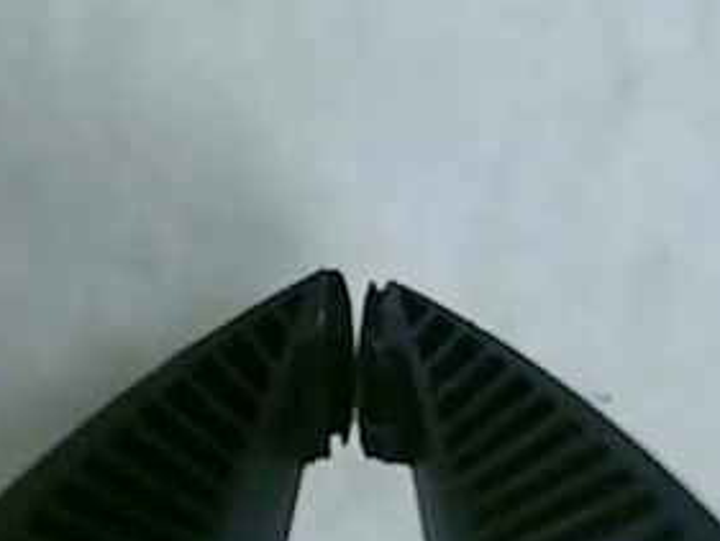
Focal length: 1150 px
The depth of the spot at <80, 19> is 14.4 centimeters.
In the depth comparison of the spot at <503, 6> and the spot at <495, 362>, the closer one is the spot at <495, 362>.
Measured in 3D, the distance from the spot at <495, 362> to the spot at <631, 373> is 5.8 centimeters.
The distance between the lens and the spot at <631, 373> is 16.7 centimeters.
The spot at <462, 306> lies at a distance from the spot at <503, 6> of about 4.2 centimeters.
